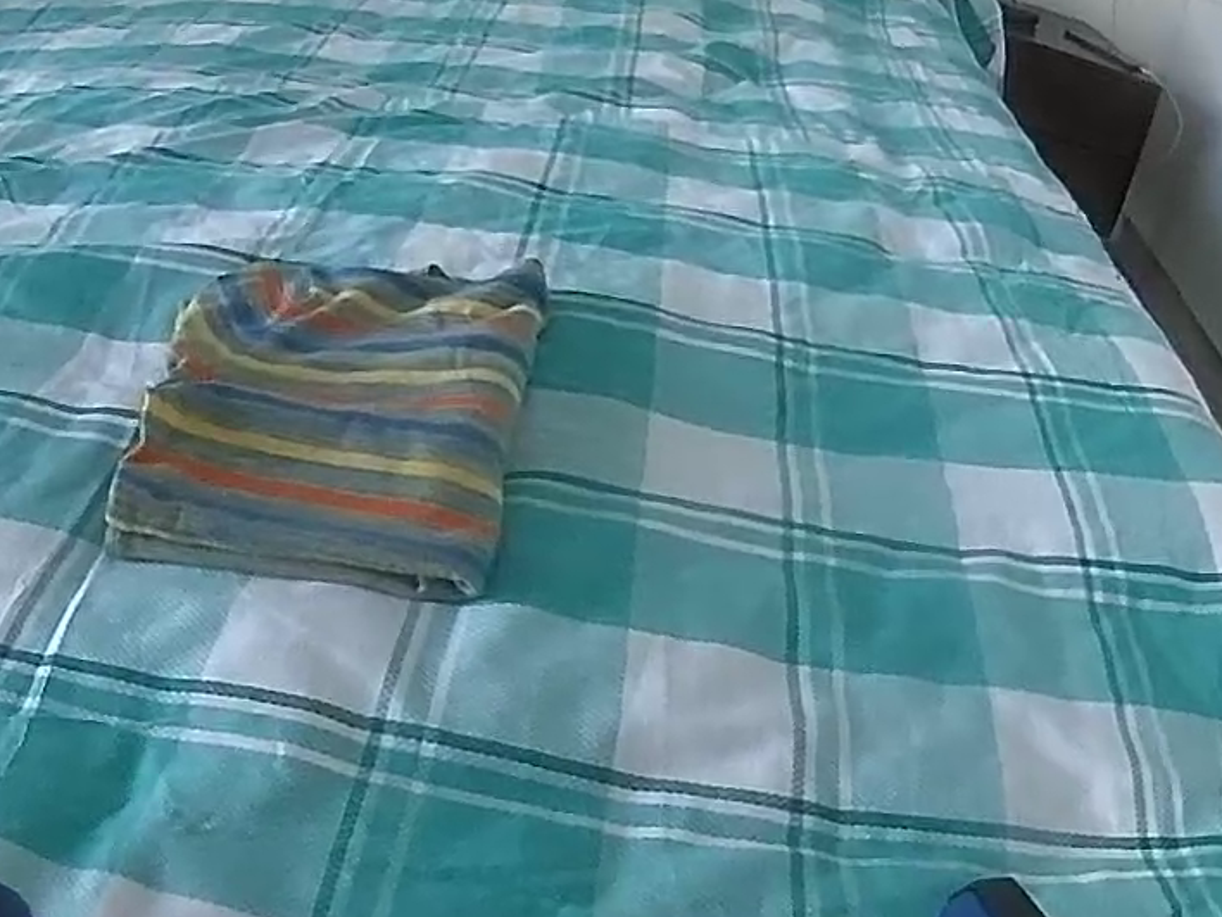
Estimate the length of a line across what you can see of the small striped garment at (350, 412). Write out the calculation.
True size ≈ 19.7 cm
Opposite edges: (153, 386), (517, 435)
Size in the image = √((517 − 153)² + (435 − 386)²) = 367 px
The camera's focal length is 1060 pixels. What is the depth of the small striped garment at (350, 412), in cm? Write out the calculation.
Depth = focal length × true size / size in the image = 1060 × 19.7 / 367 = 56.9 cm
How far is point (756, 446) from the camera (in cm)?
57.1
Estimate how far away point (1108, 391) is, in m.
0.615
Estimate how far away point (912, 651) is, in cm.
47.3
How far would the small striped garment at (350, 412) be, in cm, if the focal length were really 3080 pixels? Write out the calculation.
Depth = focal length × true size / size in the image = 3080 × 19.7 / 367 = 165.3 cm
